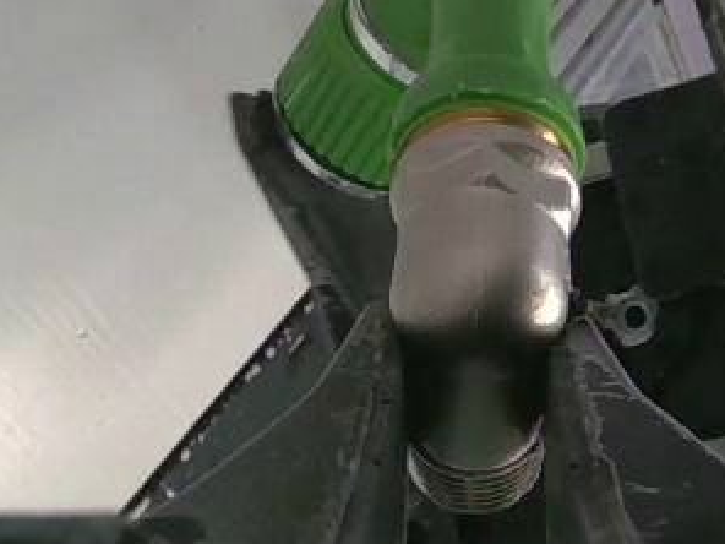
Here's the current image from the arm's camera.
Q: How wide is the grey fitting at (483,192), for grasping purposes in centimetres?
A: Just about 2.1 centimeters.
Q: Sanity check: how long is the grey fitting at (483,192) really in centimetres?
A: I'd put the grey fitting at (483,192) at 5.1 centimeters.
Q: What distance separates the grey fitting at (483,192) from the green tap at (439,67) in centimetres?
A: Straight line: 2.3 centimeters.
